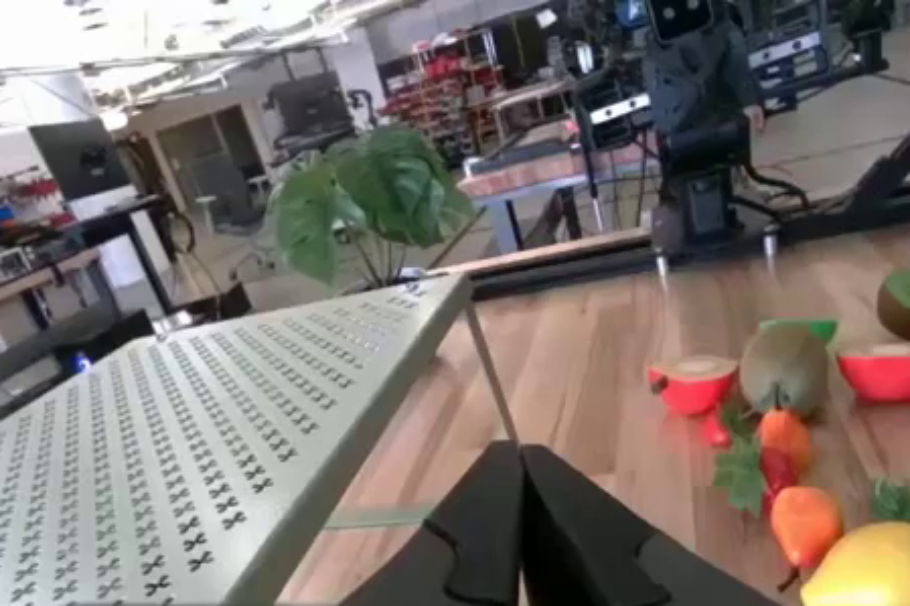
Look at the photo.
Which ways, and how much each, should the gripper shift so its fingertips land on the fruit at (894,570)? No need to be exact. Reply in plain English.

Head 15 centimeters right, 9 centimeters down and 10 centimeters forward.

